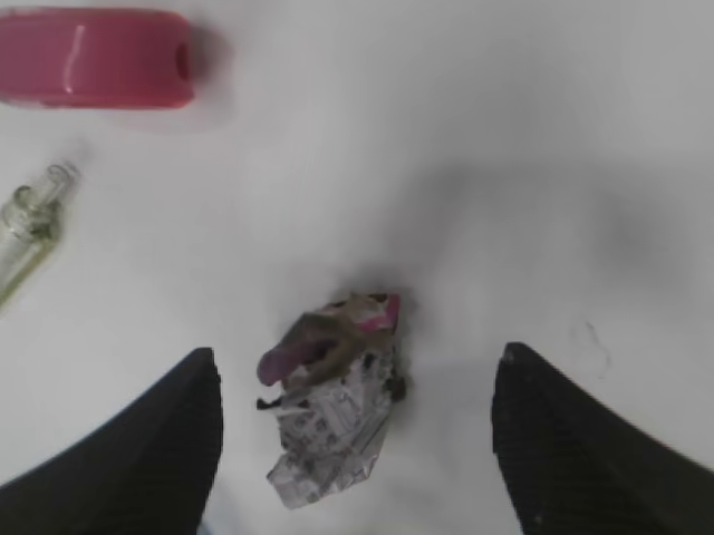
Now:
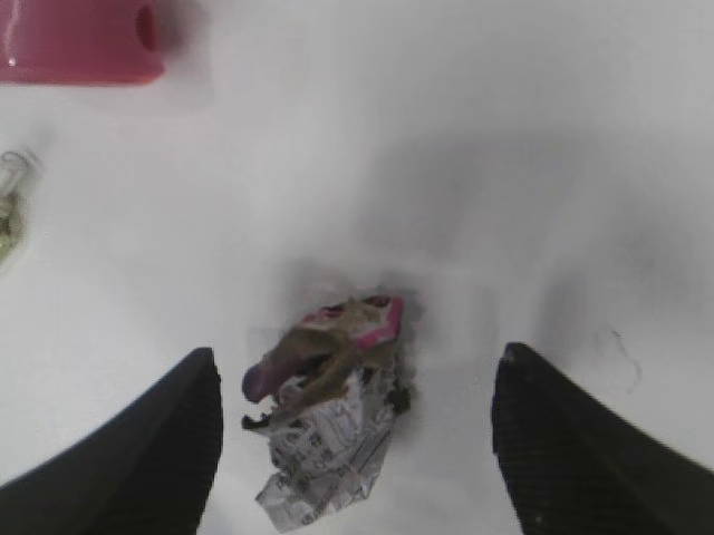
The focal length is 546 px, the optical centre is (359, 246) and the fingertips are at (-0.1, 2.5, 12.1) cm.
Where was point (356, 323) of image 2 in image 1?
[359, 309]
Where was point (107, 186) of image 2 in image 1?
[139, 195]
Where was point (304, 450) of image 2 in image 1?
[310, 435]
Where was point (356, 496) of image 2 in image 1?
[357, 477]
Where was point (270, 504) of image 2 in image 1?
[279, 482]
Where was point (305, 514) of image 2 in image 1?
[310, 492]
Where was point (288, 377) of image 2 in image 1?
[296, 366]
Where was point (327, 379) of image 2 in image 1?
[332, 362]
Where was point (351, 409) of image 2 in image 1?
[353, 394]
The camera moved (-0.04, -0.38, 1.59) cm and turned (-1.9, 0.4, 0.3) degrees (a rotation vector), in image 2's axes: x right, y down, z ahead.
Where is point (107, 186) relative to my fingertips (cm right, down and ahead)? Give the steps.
In image 1: (139, 195)
Lens distortion: small
Corrected for the turn = (139, 195) rotated by (1.9, -0.4, -0.3) degrees = (133, 178)
Disparity in x = 133 - 107 = 26 px
Pixels from centre = 133 - 359 = -226 px
Depth = (focal length * move right - pixels from centre * move ahead) / disparity = (546 * (-0.04) - (-226) * 1.59) / 26 = (-21.84 - (-359.34)) / 26 = 337.5 / 26 = 13.0 cm
Right of the camera = (x - centre x) * depth / focal length = (107 - 359) * 13.0 / 546 = -6.0 cm
Down from the camera = (y - centre y) * depth / focal length = (186 - 246) * 13.0 / 546 = -1.4 cm
Offset = (right, down, depth) - fingertips = (-6.0, -1.4, 13.0) - (-0.1, 2.5, 12.1) = (-5.9, -3.9, 0.9) cm
Would closing now pinch that exact spot? no
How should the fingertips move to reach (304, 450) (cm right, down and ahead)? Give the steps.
In image 1: (310, 435)
Lens distortion: small
Corrected for the turn = (310, 435) rotated by (1.9, -0.4, -0.3) degrees = (308, 415)
Disparity in y = 415 - 450 = -35 px
Pixels from centre = 415 - 246 = 169 px
Depth = (focal length * move down - pixels from centre * move ahead) / disparity = (546 * (-0.38) - 169 * 1.59) / (-35) = (-207.48 - 268.71) / (-35) = -476.19 / (-35) = 13.6 cm
Right of the camera = (x - centre x) * depth / focal length = (304 - 359) * 13.6 / 546 = -1.4 cm
Down from the camera = (y - centre y) * depth / focal length = (450 - 246) * 13.6 / 546 = 5.1 cm
Offset = (right, down, depth) - fingertips = (-1.4, 5.1, 13.6) - (-0.1, 2.5, 12.1) = (-1.3, 2.6, 1.5) cm
Would closing now pinch that exact spot? no
